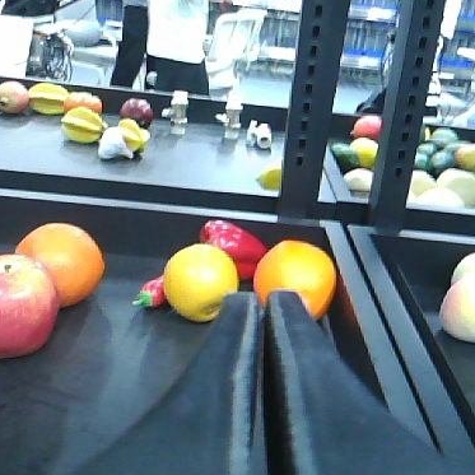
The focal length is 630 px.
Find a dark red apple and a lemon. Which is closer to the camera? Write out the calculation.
Dark red apple: at (10, 96), depth ≈ 145.2 cm
Lemon: at (200, 274), depth ≈ 67.4 cm
Depths: 67.4 < 145.2
Closer to the camera: lemon
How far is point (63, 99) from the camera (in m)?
1.504
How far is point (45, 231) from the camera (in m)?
0.694
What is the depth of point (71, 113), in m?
1.324
